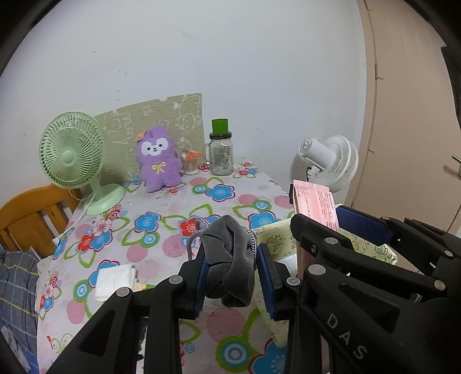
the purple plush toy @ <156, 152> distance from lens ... 51 cm
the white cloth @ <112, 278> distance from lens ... 24 cm
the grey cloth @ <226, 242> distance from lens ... 10 cm
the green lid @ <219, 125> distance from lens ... 52 cm
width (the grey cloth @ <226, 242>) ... 3 cm
